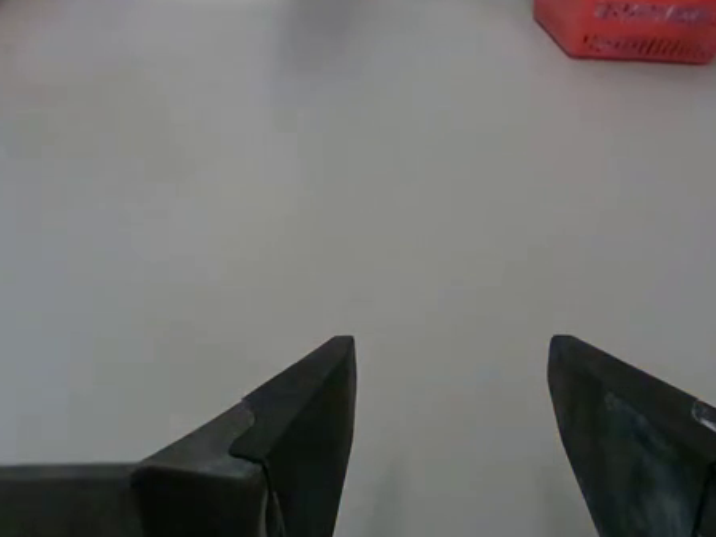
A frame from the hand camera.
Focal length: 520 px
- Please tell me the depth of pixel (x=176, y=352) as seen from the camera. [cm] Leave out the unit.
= 18.0
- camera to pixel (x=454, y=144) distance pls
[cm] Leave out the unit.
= 28.3
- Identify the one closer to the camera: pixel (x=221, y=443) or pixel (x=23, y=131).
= pixel (x=221, y=443)
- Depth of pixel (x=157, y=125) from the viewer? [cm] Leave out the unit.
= 27.8
